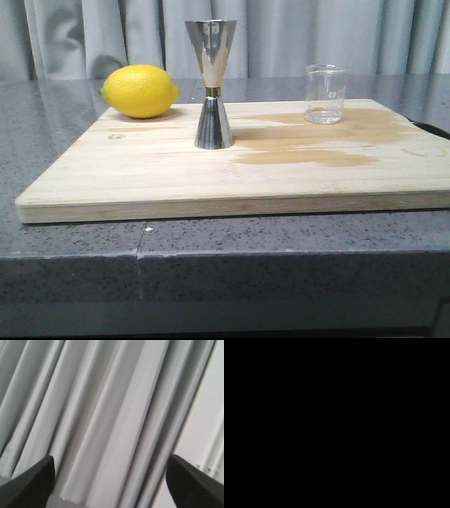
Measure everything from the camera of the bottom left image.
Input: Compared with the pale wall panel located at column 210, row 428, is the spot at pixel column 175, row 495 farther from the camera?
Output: No
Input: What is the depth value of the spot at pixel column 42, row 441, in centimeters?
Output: 73.6 cm
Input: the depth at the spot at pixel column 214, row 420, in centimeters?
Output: 65.1 cm
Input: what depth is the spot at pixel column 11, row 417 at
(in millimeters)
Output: 759 mm
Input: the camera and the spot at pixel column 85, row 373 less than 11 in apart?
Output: No
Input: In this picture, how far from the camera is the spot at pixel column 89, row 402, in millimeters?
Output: 762 mm
